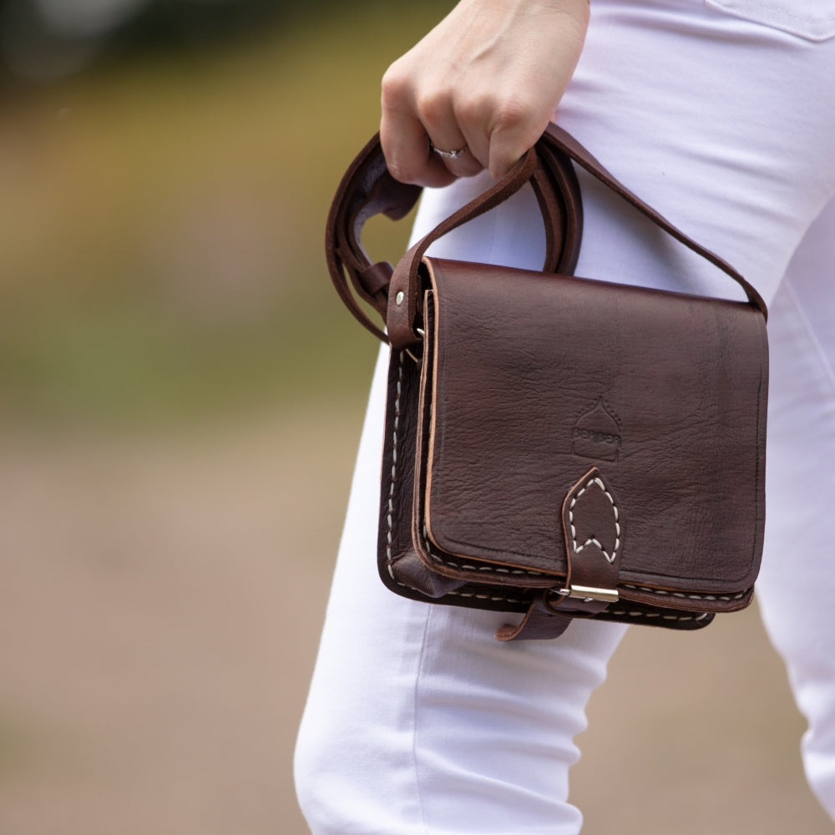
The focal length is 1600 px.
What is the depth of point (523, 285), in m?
0.80
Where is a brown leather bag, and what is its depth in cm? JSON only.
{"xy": [560, 417], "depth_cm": 78.7}
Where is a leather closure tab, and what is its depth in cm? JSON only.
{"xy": [592, 544], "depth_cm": 77.3}
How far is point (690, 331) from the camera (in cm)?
82.6
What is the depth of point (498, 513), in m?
0.77
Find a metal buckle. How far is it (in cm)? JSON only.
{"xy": [591, 594], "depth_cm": 77.2}
